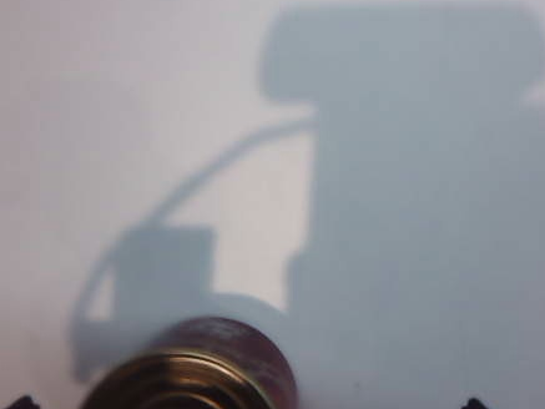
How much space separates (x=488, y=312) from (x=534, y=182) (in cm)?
4.1

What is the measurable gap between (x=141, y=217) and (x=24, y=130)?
4.7 centimetres

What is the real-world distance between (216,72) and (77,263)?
0.245ft

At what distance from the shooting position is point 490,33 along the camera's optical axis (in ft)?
0.537

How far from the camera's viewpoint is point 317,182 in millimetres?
173

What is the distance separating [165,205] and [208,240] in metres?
0.018

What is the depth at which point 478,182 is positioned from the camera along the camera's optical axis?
0.166 m

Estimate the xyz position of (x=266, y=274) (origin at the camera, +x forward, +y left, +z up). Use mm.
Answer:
(176, 2, -22)

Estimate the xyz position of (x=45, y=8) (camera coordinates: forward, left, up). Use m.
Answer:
(0.184, 0.071, 0.062)

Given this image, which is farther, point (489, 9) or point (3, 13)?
point (3, 13)

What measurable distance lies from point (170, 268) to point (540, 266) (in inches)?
4.42

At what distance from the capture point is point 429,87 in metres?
0.167

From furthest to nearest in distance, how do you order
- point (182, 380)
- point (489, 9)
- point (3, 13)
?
point (3, 13), point (489, 9), point (182, 380)

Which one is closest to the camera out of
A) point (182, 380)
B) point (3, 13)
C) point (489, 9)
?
point (182, 380)

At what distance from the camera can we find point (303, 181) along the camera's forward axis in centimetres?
17.3

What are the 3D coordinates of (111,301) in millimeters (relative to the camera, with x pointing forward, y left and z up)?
(184, 51, -31)

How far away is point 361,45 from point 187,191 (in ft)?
0.228

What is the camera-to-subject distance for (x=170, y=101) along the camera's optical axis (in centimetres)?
17.9

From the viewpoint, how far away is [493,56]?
16.4cm

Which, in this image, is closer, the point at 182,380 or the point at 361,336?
the point at 182,380

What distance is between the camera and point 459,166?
0.166 metres

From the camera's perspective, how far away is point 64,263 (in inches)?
7.30
